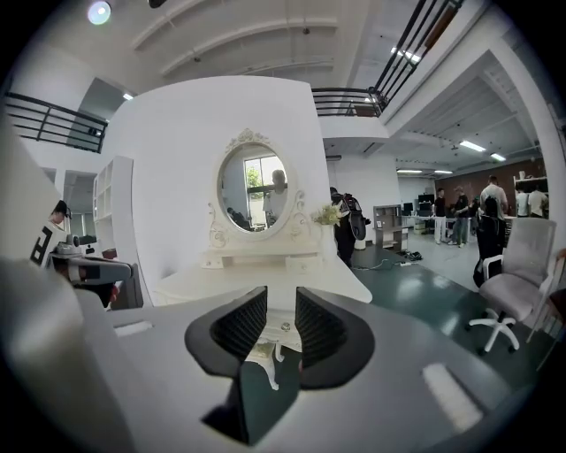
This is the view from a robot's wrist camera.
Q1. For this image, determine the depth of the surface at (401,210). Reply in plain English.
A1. The surface at (401,210) has a depth from the camera of 3.304 m.

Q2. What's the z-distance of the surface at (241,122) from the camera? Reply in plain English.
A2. The distance from the camera to the surface at (241,122) is 0.795 m.

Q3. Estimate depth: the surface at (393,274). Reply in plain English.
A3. The range from the camera to the surface at (393,274) is 1.747 m.

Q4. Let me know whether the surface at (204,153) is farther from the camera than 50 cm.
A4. yep

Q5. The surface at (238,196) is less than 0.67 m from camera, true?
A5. nope

